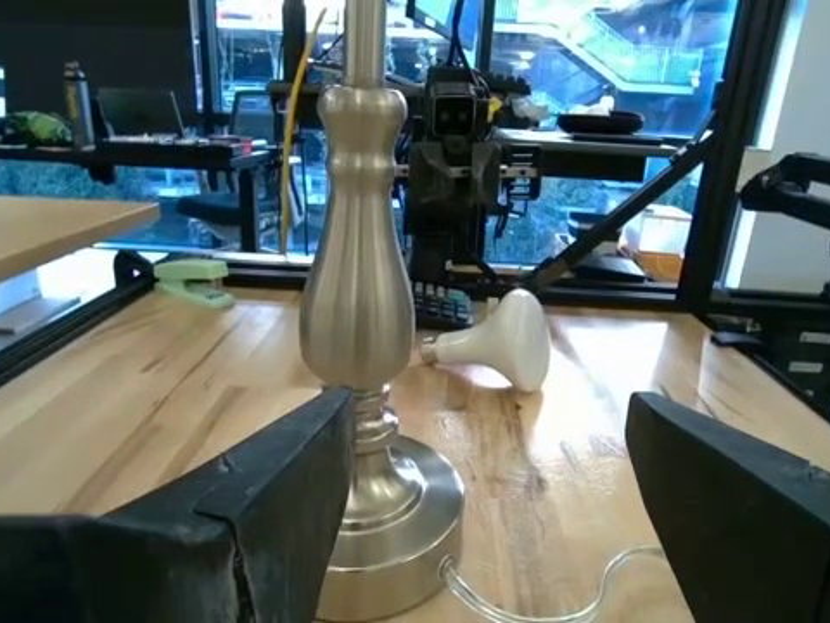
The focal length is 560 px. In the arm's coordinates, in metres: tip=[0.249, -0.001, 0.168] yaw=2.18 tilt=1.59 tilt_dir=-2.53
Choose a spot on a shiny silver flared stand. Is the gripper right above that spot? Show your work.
Shiny silver flared stand: at (400, 526)
Spot straight below the gripper: below the image
Gap right in the image ≈ -0.017 m
Gap up in the image ≈ 0.158 m
Image right, in the arm's axes = (cos(yaw), sin(yaw)) = (cos(2.18), sin(2.18)) = (-0.572, 0.820)
Image up, in the arm's axes = (-sin(yaw), cos(yaw)) = (-0.820, -0.572)
Move = gap right × image right + gap up × image up = -0.017 × (-0.572, 0.820) + 0.158 × (-0.820, -0.572) = (-0.120, -0.104) m
New position = tip + move = (0.249, -0.001) + (-0.120, -0.104) = (0.129, -0.105) m
Length of the move = √((-0.120)² + (-0.104)²) = 0.159 m
Lined up (within 0.02 m)? 0.159 ≥ 0.02, so no
